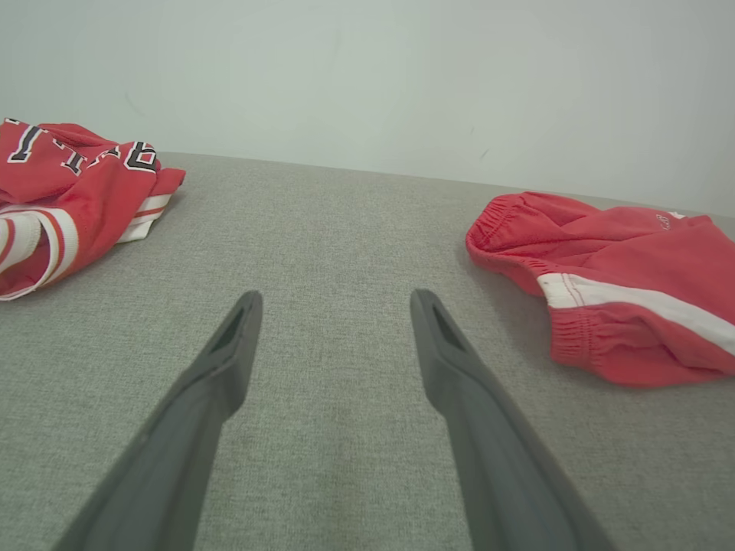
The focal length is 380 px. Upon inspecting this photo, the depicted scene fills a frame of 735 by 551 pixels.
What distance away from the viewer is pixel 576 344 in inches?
8.33

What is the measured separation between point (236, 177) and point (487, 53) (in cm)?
43.4

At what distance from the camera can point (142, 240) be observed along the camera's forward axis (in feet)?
0.895

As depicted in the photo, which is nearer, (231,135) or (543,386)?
(543,386)

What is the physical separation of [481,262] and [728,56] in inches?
26.16

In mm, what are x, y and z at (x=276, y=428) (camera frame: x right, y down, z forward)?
(-45, 77, 180)

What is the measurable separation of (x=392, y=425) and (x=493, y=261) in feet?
0.479

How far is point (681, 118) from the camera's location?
65.1 centimetres

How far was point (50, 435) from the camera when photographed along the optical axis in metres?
0.157

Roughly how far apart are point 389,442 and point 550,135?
0.637 meters

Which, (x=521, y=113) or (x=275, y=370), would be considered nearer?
(x=275, y=370)

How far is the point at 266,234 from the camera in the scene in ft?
0.979

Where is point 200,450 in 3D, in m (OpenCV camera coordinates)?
(-0.031, 0.033, 0.066)

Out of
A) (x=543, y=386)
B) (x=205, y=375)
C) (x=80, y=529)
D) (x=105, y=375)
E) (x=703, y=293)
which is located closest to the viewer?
(x=80, y=529)

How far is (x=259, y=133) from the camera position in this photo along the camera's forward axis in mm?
613

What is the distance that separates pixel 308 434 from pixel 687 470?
20.3cm

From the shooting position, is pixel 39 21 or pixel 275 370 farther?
pixel 39 21

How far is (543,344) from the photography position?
0.247m

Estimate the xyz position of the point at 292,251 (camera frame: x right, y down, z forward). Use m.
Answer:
(-0.058, -0.019, 0.283)

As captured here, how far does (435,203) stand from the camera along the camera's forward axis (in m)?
0.395

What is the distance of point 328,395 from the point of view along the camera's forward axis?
0.646ft

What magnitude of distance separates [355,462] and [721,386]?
0.244 metres

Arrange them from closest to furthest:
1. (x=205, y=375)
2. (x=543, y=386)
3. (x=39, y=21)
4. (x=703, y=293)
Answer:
(x=205, y=375), (x=543, y=386), (x=703, y=293), (x=39, y=21)
